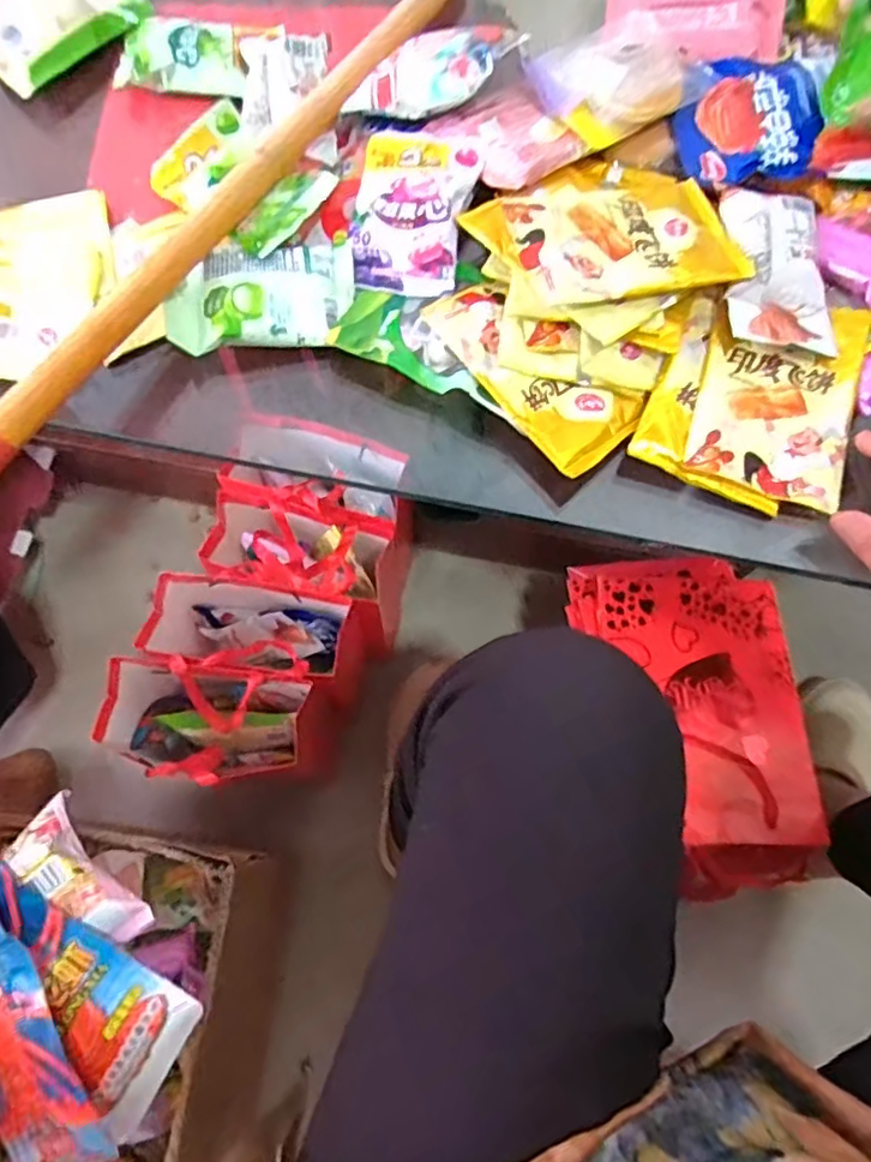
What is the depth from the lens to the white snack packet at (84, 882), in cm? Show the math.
Opposite edges: (33, 818), (126, 944)
Physical span parallel to the image plane: about 10.2 cm
Apparent span = sqrt((126 - 33)^2 + (944 - 818)^2) = 157 px
Focal length: about 690 px
Depth = focal length * physical span / apparent span = 690 * 10.2 / 157 = 44.8 cm
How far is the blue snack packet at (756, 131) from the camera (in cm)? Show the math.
Opposite edges: (670, 123), (823, 123)
Physical span parallel to the image plane: about 11.6 cm
Apparent span = 823 - 670 = 153 px
Depth = focal length * physical span / apparent span = 690 * 11.6 / 153 = 52.3 cm
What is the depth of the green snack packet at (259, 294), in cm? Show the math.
Opposite edges: (163, 306), (354, 291)
Physical span parallel to the image plane: about 13.4 cm
Apparent span = sqrt((354 - 163)^2 + (306 - 291)^2) = 192 px
Depth = focal length * physical span / apparent span = 690 * 13.4 / 192 = 48.2 cm
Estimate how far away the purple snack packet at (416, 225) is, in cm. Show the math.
Opposite edges: (429, 134), (395, 294)
Physical span parallel to the image plane: about 12.0 cm
Apparent span = sqrt((429 - 395)^2 + (294 - 134)^2) = 164 px
Depth = focal length * physical span / apparent span = 690 * 12.0 / 164 = 50.5 cm
